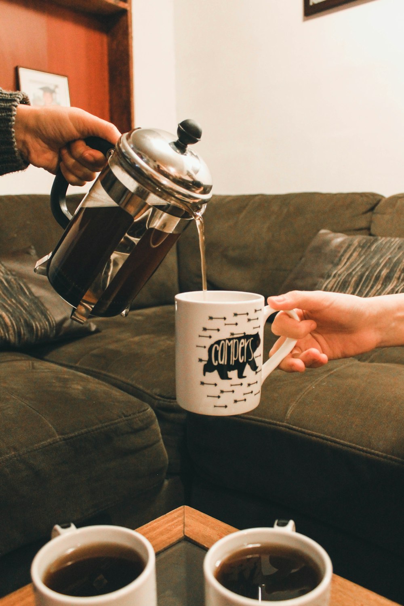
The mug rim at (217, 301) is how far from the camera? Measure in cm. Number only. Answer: 78.0
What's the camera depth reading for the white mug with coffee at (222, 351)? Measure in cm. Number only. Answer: 75.9
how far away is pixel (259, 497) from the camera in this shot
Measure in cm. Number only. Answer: 111.7
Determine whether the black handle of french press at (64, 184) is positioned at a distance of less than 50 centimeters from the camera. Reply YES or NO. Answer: NO
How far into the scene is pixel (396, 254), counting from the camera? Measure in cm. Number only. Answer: 142.2
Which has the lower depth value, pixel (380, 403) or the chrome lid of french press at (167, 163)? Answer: chrome lid of french press at (167, 163)
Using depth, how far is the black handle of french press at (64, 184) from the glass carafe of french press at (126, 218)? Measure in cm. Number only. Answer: 18.0
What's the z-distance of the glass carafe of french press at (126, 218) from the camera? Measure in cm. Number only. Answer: 81.1
